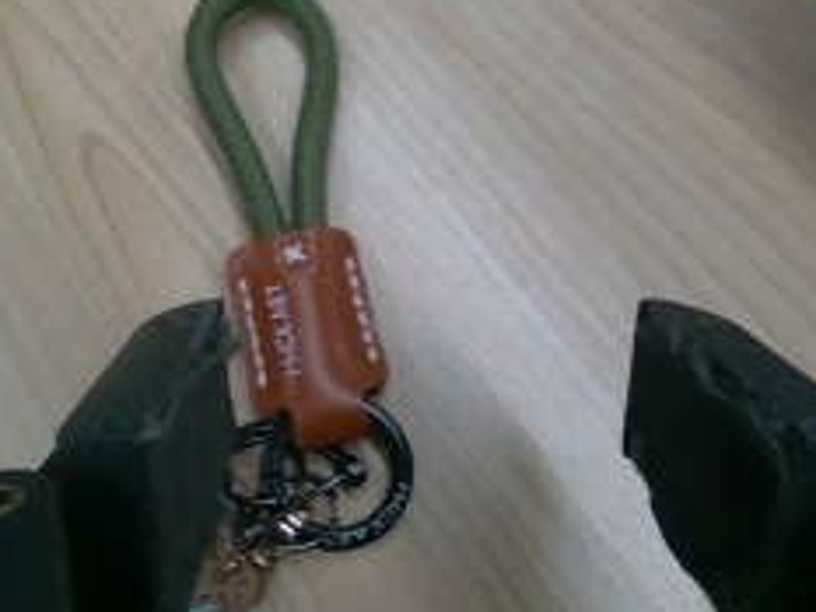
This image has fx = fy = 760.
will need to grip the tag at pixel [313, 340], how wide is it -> Approx. 2.3 cm.
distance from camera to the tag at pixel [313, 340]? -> Approx. 13.6 cm.
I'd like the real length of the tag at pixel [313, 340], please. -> Approx. 3.8 cm.
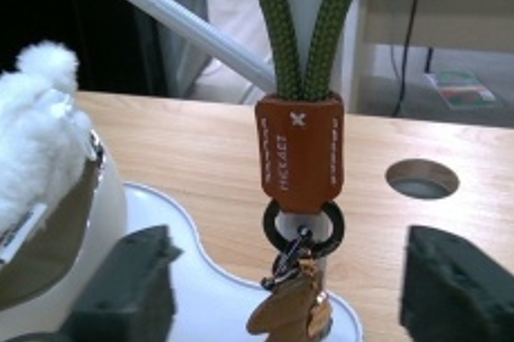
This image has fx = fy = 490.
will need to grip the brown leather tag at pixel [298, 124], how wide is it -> Approx. 2.5 cm.
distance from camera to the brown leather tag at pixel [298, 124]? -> Approx. 13.9 cm.
